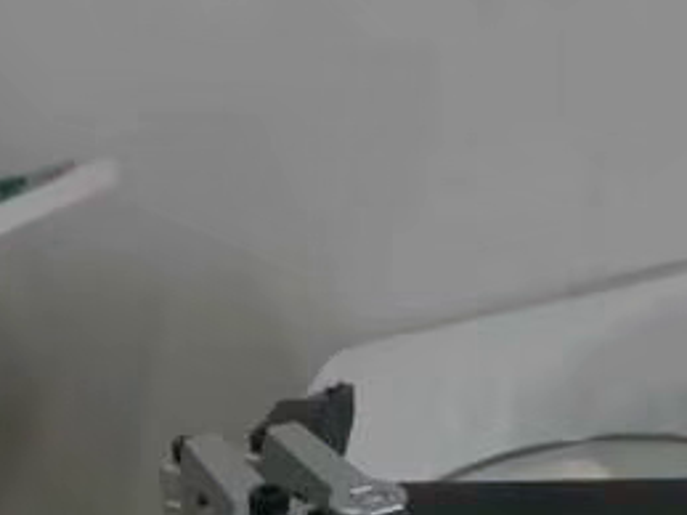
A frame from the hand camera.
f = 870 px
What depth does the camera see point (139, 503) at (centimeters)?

~89.6 centimetres

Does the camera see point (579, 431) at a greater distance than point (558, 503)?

yes

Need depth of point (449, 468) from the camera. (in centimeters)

~50.5 centimetres

